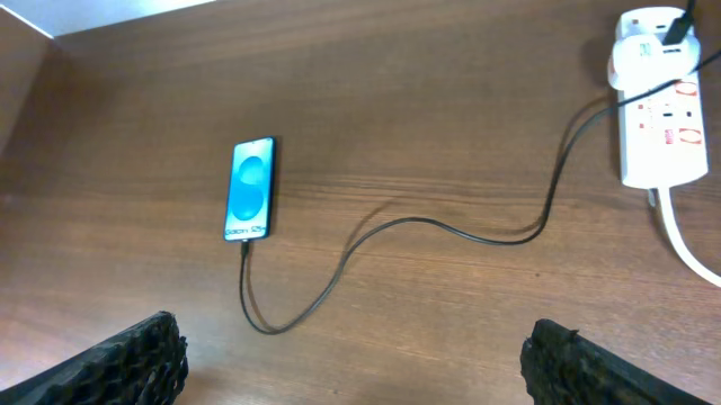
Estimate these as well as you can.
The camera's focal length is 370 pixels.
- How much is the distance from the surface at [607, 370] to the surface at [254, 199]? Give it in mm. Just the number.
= 509
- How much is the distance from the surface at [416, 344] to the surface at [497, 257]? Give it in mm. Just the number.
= 133
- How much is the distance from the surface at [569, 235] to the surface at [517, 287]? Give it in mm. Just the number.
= 79
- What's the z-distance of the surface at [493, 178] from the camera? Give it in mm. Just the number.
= 436
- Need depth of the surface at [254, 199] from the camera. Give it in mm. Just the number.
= 534
